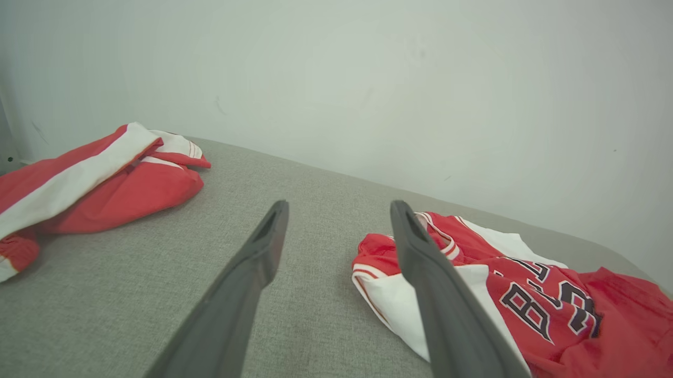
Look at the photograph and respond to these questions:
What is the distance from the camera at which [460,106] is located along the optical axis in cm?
56.1

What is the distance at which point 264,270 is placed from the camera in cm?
8.0

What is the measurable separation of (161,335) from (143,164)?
18.1 centimetres

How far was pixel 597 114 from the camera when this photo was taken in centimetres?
56.6

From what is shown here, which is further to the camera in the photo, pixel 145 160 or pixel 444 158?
pixel 444 158

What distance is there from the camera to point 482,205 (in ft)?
2.194

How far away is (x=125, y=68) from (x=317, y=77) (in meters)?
0.412

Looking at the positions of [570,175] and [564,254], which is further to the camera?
[570,175]

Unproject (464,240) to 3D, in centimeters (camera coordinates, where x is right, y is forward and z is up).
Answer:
(16.5, 32.6, -7.4)

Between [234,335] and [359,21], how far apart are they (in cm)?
56.3

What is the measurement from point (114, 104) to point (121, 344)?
2.024ft

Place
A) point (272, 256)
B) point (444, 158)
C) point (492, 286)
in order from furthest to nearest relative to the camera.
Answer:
point (444, 158) > point (492, 286) > point (272, 256)

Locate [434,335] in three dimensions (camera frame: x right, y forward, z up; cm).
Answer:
(2.4, 6.2, -3.8)

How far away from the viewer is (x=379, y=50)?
0.515 m

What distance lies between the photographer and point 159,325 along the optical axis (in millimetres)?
165

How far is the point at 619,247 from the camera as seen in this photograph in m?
0.725

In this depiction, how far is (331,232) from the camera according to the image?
0.936 feet

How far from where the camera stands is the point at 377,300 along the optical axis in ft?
0.631

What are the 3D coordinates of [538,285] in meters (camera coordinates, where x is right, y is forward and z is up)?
(0.218, 0.268, -0.111)

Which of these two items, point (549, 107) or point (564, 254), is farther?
point (549, 107)

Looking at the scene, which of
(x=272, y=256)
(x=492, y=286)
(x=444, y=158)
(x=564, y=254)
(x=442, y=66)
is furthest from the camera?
(x=444, y=158)

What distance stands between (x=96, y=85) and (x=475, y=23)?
0.812 metres

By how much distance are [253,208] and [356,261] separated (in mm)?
140
